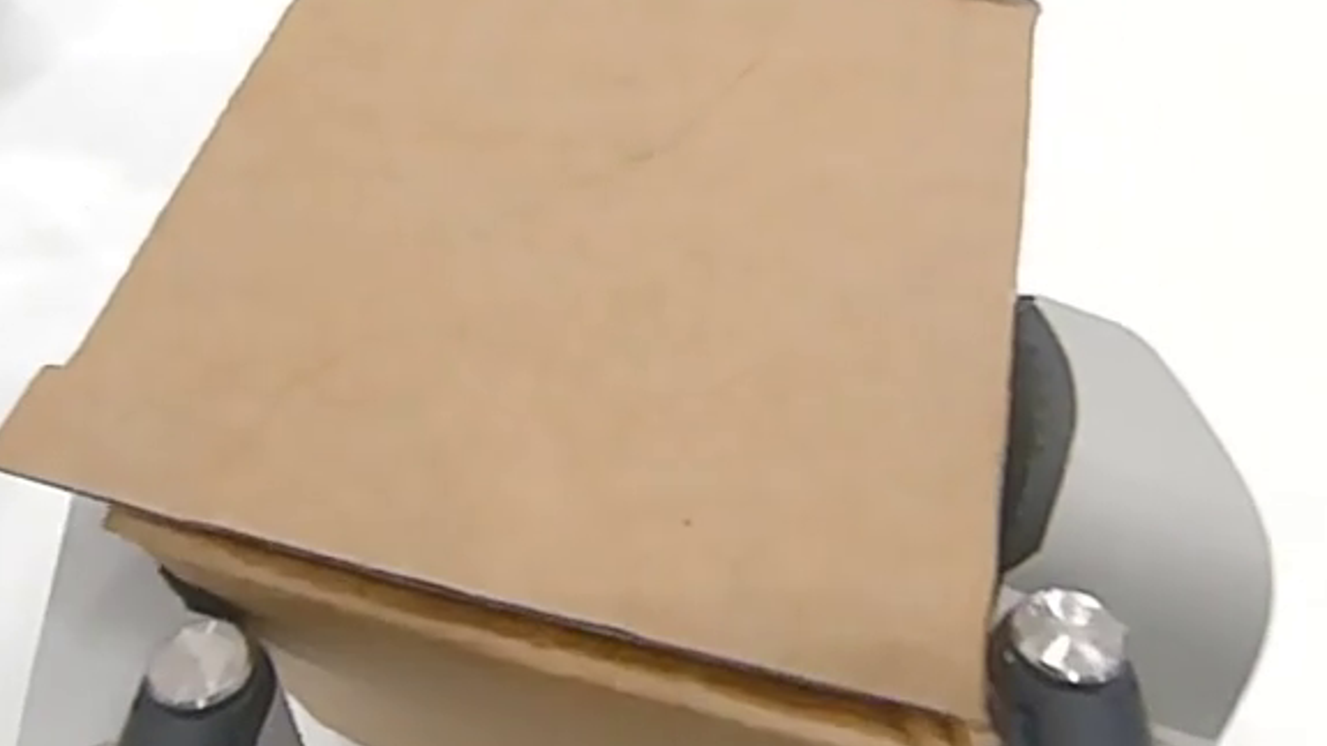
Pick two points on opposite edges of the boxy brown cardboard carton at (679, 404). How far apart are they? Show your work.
Real size ≈ 7.6 cm
Edges: (111, 298), (1000, 464)
Apparent size = √((1000 − 111)² + (464 − 298)²) = 904 px
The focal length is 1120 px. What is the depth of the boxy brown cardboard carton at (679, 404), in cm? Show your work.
Distance from the camera = focal length × real size ÷ apparent size = 1120 × 7.6 ÷ 904 = 9.4 cm
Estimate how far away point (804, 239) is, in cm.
9.7
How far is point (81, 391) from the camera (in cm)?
9.1
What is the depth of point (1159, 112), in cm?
23.9
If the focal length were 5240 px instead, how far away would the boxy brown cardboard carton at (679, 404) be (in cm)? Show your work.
Distance from the camera = focal length × real size ÷ apparent size = 5240 × 7.6 ÷ 904 = 44.1 cm
